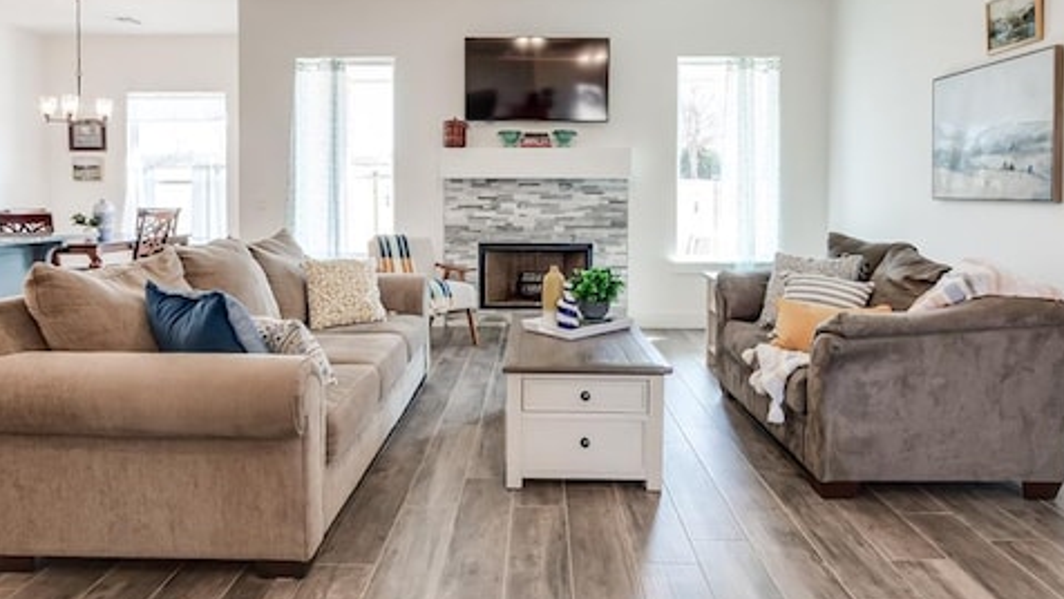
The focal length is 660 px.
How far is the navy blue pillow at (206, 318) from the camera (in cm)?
205.7
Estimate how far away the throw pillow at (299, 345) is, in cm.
227.5
